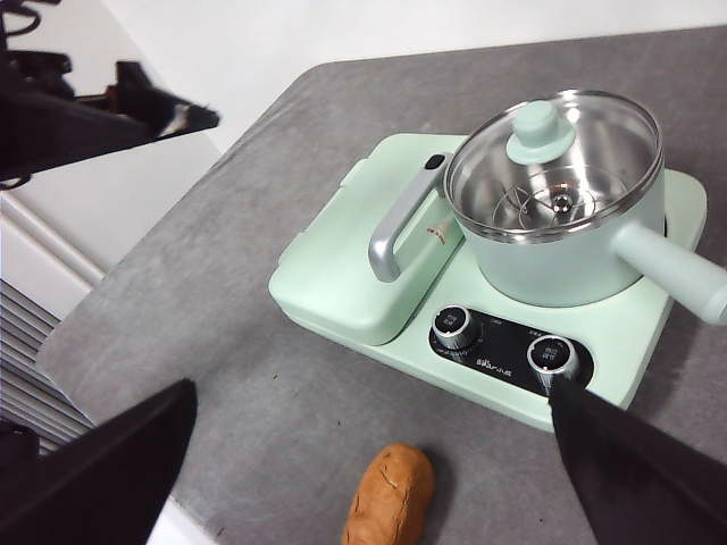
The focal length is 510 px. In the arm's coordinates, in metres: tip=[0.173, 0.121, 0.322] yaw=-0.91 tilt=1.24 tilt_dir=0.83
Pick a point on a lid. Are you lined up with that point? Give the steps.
Lid: at (566, 159)
Where the gripper would land if it went straight down: below the picture
Error right in the picture: about 0.088 m
Error up in the picture: about 0.266 m
Picture right, in the arm's axes = (cos(yaw), sin(yaw)) = (cos(-0.91), sin(-0.91)) = (0.614, -0.790)
Picture up, in the arm's axes = (-sin(yaw), cos(yaw)) = (0.790, 0.614)
Move = error right * picture right + error up * picture up = 0.088 * (0.614, -0.790) + 0.266 * (0.790, 0.614) = (0.264, 0.094) m
New position = tip + move = (0.173, 0.121) + (0.264, 0.094) = (0.437, 0.215) m
Distance to move = sqrt(0.264^2 + 0.094^2) = 0.280 m
Lined up (within 0.02 m)? 0.280 >= 0.02, so no
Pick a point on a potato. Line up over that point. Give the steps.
Potato: at (387, 511)
Where the gripper would land if it went straight down: below the picture
Error right in the picture: about -0.110 m
Error up in the picture: about 0.085 m
Picture right, in the arm's axes = (cos(yaw), sin(yaw)) = (cos(-0.91), sin(-0.91)) = (0.614, -0.790)
Picture up, in the arm's axes = (-sin(yaw), cos(yaw)) = (0.790, 0.614)
Move = error right * picture right + error up * picture up = -0.110 * (0.614, -0.790) + 0.085 * (0.790, 0.614) = (0.000, 0.139) m
New position = tip + move = (0.173, 0.121) + (0.000, 0.139) = (0.173, 0.260) m
Distance to move = sqrt(0.000^2 + 0.139^2) = 0.139 m
Lined up already (within 0.02 m)? 0.139 >= 0.02, so no
